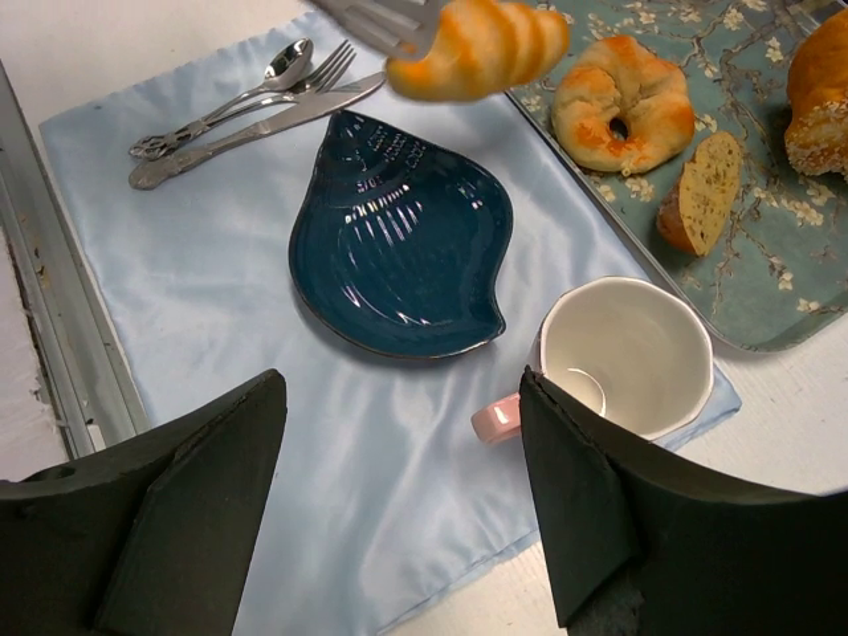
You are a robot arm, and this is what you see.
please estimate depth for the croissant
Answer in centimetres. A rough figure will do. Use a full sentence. The croissant sits 31 cm from the camera.
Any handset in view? Nope
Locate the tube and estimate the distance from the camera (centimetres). I can't spot any tube.
